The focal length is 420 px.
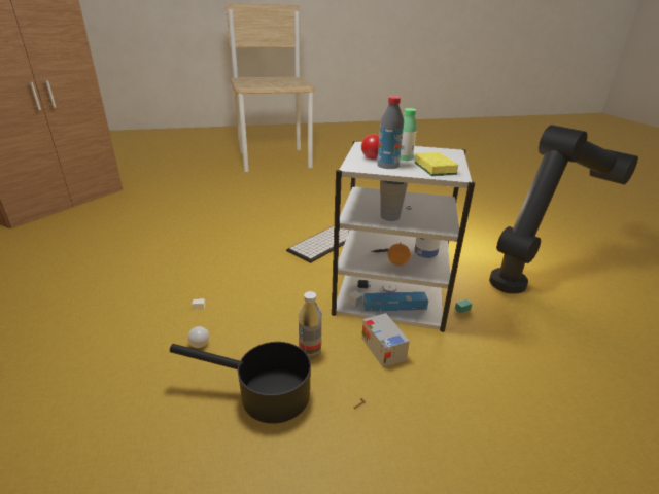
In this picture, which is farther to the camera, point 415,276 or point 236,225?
point 236,225

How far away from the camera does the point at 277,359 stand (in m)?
1.072

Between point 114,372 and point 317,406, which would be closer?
point 317,406

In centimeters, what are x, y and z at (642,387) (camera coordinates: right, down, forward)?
(79.9, 35.9, 106.7)

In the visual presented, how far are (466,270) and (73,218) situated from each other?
1.673 meters

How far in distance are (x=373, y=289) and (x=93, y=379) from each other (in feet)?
2.744

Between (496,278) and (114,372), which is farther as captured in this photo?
(496,278)

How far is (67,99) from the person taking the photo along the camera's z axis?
1790mm

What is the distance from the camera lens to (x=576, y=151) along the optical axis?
1261 millimetres

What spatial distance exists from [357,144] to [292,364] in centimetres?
67.8

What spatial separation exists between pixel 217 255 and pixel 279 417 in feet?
2.630

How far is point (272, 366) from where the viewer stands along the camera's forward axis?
1081 mm

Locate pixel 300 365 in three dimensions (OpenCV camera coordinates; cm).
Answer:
(-7.4, 30.0, 105.2)

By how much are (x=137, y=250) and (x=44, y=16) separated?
3.252 ft

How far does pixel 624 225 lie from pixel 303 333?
5.459ft

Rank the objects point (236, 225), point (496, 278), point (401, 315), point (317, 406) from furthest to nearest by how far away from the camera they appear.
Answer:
point (236, 225) > point (496, 278) > point (401, 315) > point (317, 406)

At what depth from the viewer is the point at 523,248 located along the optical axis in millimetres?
1330

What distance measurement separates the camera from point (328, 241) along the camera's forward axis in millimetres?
1676

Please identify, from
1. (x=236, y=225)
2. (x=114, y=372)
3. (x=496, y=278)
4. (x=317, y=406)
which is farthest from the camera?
(x=236, y=225)

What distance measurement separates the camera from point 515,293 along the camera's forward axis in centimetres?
141.0

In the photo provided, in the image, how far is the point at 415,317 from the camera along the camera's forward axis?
1268mm

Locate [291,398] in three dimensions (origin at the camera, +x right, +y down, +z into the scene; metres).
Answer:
(-0.083, 0.336, 0.925)

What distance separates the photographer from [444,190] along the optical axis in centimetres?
223.2
